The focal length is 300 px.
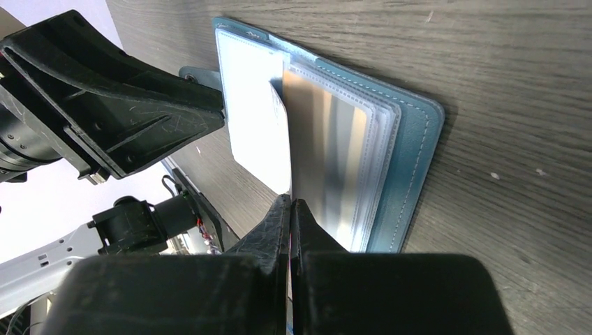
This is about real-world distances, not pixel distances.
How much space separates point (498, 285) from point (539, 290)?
13 millimetres

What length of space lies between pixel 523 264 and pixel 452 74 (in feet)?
0.21

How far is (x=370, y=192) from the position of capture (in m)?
0.13

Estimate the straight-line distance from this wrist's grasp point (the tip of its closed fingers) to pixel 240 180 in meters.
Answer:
0.15

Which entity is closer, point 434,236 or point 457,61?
point 457,61

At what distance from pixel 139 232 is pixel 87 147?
28.6 cm

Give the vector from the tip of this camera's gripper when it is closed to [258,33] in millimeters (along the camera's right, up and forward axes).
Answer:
(-18, 89, 11)

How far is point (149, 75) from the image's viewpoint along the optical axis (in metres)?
0.22

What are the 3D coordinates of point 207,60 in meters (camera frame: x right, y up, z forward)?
(-0.072, 0.087, 0.241)

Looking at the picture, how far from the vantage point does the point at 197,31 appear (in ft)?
0.77

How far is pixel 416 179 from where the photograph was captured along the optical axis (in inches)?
4.31

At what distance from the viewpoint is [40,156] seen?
212mm

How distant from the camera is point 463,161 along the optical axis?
0.319ft

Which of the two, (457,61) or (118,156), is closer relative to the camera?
(457,61)

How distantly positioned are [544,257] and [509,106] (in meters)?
0.05

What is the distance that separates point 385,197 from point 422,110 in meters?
0.04

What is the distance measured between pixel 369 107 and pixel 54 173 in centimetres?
76.0

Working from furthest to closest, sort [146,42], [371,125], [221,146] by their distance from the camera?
[146,42] → [221,146] → [371,125]

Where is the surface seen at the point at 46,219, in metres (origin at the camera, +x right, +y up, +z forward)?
(-0.555, -0.112, 0.659)

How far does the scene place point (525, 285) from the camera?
9.6 cm

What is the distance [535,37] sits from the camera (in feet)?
0.23

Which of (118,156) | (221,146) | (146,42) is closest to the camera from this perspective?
(118,156)

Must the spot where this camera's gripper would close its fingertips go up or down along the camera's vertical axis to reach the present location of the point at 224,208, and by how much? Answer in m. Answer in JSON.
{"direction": "down", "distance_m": 0.034}

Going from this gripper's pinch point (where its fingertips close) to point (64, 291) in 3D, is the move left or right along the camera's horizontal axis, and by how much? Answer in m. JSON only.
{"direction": "left", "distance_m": 0.022}

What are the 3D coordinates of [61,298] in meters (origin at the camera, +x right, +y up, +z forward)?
(-0.025, -0.014, 0.032)

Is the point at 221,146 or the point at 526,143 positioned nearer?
the point at 526,143

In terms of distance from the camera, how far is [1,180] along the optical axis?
226 mm
